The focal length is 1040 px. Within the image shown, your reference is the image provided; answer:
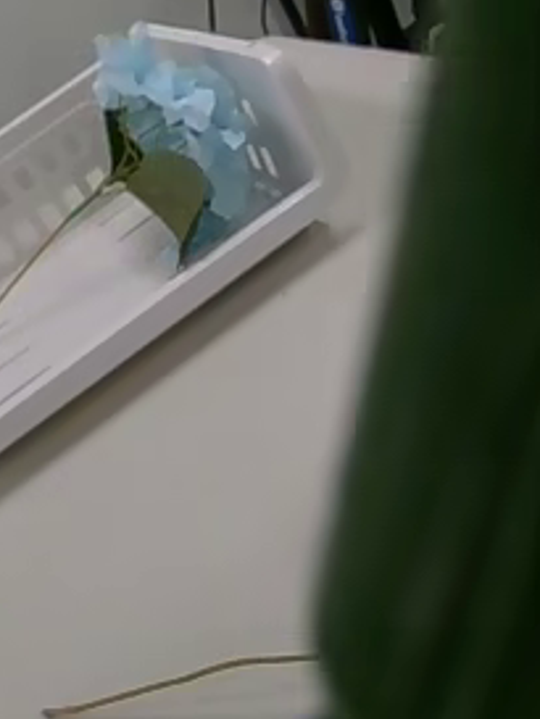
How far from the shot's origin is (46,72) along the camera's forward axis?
2.284 meters

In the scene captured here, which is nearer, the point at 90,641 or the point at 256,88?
the point at 90,641

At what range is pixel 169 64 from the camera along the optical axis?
73.9 centimetres

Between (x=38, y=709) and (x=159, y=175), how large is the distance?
1.270ft

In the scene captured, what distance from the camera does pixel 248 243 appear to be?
2.170 feet

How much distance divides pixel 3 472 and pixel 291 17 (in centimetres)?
208.0

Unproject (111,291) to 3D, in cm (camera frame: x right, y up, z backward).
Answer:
(-11.7, 5.1, -76.1)

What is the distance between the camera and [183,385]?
2.090ft

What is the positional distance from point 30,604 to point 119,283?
0.292m

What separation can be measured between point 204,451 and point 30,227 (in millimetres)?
365

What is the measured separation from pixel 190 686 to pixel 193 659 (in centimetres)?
1.4

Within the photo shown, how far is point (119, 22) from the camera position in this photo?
2328mm

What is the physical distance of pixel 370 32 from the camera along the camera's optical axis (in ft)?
3.541

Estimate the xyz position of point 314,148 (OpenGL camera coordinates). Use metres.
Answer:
(0.028, 0.138, -0.677)

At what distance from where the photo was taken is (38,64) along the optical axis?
227.0 centimetres

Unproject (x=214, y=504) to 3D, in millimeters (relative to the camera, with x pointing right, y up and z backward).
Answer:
(-29, -74, -541)

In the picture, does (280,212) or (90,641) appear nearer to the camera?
(90,641)

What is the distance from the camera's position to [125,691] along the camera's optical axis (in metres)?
0.471

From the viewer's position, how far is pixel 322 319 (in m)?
0.625

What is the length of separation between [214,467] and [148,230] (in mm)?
301
